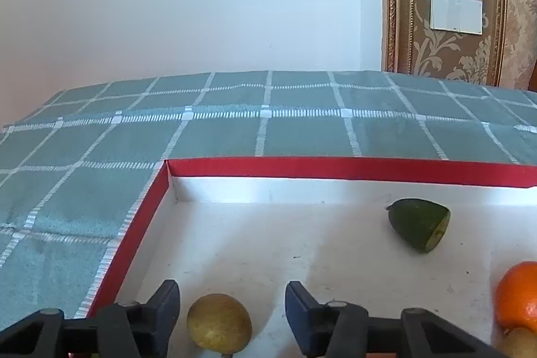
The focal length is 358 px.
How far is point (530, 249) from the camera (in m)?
0.184
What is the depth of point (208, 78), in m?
0.510
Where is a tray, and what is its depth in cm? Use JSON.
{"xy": [257, 169], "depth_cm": 24.0}
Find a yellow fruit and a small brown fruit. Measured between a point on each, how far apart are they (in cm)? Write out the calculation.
Yellow fruit: pixel (219, 321), depth: about 14.5 cm
Small brown fruit: pixel (521, 346), depth: about 11.3 cm
Offset across the image: about 14.0 cm
Depth offset = 14.5 - 11.3 = 3.2 cm
Straight-line distance = sqrt(offset across the image^2 + depth offset^2) = sqrt(14.0^2 + 3.2^2) = 14.4 cm
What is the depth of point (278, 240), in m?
0.217
